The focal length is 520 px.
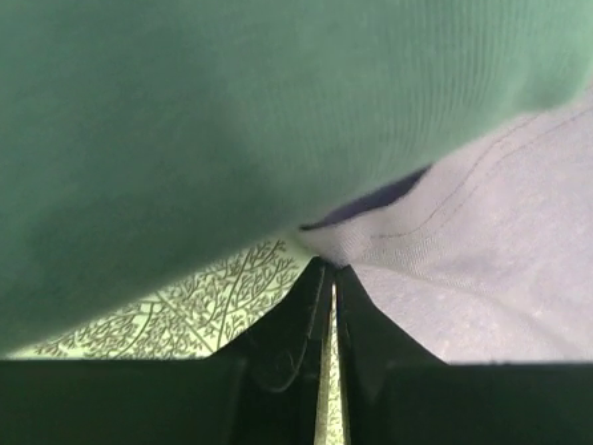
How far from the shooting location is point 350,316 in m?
0.100

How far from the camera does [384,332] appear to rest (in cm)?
9.2

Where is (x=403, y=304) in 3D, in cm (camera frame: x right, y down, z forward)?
(3.6, 2.8, 17.6)

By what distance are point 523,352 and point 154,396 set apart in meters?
0.205

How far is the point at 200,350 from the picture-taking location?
0.171 m

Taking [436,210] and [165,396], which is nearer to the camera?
[165,396]

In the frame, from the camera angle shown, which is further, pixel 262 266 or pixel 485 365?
pixel 262 266

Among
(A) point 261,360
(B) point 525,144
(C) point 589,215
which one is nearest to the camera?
(A) point 261,360

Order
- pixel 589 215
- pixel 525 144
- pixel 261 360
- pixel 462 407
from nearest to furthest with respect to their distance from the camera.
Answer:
1. pixel 462 407
2. pixel 261 360
3. pixel 525 144
4. pixel 589 215

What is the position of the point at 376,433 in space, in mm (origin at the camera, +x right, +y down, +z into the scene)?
(7, 17, 43)

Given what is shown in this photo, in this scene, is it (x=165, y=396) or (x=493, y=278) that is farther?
(x=493, y=278)

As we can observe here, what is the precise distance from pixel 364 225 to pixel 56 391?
12.9 centimetres

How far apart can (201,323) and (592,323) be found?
0.157 metres

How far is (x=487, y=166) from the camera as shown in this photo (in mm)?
153

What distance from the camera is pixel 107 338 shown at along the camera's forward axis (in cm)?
16.6

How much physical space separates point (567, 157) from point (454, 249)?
4.5 cm

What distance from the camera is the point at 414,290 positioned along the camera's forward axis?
0.569 ft

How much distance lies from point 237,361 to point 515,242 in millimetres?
156

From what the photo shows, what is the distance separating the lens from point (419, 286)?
17.3cm

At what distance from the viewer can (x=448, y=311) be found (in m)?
0.183

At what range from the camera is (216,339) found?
0.169 meters

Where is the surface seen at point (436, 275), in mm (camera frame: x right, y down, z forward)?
(47, 18, 172)

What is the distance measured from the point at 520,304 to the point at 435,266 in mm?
48
